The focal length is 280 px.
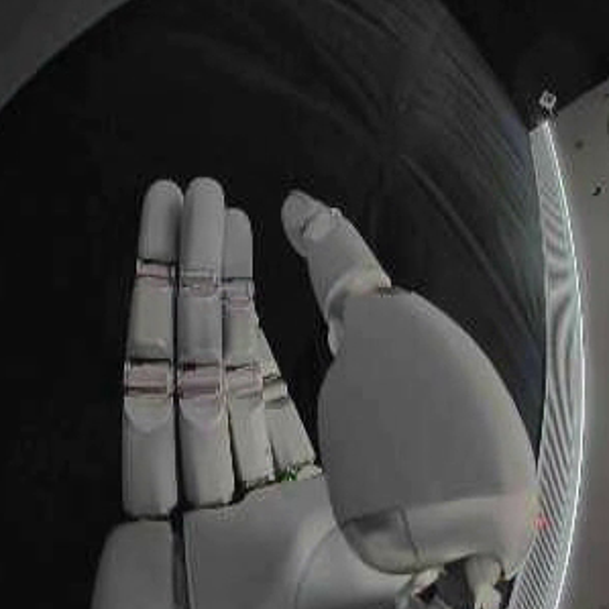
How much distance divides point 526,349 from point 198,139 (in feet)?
5.10

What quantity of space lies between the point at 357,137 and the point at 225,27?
51.2 centimetres

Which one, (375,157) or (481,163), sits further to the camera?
(481,163)

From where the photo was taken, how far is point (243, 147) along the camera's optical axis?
2.096 feet

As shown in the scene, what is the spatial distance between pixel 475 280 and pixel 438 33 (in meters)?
1.51

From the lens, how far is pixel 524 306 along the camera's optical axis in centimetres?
118.2

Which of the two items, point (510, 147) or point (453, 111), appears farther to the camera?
point (510, 147)

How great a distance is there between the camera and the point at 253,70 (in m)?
0.70

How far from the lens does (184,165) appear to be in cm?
55.4

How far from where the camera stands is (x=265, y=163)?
0.66 metres

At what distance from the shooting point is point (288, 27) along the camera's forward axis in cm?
79.8

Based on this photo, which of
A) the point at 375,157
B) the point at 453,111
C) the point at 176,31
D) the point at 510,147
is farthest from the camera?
the point at 510,147

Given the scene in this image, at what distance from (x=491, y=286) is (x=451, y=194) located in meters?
0.37

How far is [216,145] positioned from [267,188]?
0.15 metres

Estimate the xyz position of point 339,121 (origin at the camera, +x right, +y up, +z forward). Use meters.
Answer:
(0.105, 0.470, 0.806)

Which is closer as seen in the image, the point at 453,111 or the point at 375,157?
the point at 375,157

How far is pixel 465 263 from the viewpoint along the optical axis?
964 millimetres

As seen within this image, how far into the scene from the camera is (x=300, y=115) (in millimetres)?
741

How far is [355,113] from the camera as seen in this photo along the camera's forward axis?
0.85 m

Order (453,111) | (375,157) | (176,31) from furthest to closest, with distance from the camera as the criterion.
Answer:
1. (453,111)
2. (375,157)
3. (176,31)

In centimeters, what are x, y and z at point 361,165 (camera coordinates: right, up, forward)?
(17.4, 34.7, 80.8)

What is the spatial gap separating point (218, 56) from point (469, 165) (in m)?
1.17

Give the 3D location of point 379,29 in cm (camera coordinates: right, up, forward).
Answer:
(34.7, 108.1, 106.6)
